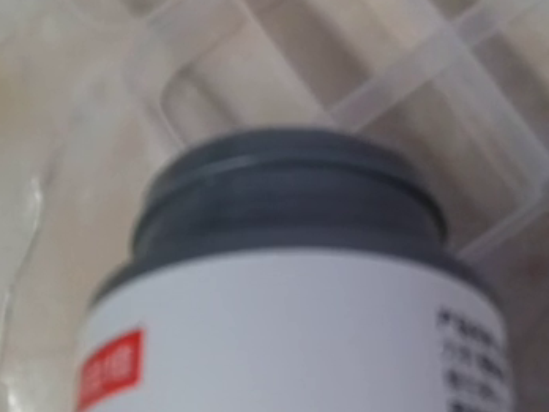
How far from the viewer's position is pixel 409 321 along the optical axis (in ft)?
0.250

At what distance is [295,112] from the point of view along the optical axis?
0.153 m

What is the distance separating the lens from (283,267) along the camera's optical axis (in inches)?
3.06

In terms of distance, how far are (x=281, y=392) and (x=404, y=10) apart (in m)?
0.101

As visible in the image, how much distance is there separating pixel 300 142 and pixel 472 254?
0.062 m

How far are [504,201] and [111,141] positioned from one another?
0.077m

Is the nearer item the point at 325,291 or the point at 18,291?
the point at 325,291

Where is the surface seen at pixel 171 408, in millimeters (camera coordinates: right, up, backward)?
(-10, -19, -74)

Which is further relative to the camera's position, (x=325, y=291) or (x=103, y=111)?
(x=103, y=111)

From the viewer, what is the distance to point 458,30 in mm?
150

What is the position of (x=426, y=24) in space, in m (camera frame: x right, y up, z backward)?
(0.029, 0.035, -0.151)

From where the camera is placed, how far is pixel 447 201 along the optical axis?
0.476 ft

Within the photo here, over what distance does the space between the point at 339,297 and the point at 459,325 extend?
1.3 cm

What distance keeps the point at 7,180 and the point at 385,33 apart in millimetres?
81

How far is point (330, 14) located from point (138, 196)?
0.051m

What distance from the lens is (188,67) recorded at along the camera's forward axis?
15.8 cm

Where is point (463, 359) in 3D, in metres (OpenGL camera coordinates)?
(0.019, -0.015, -0.077)

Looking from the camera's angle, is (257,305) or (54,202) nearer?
(257,305)

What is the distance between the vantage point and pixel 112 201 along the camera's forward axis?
15.6cm

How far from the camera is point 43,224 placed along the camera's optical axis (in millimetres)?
158

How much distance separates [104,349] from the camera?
8.3 centimetres
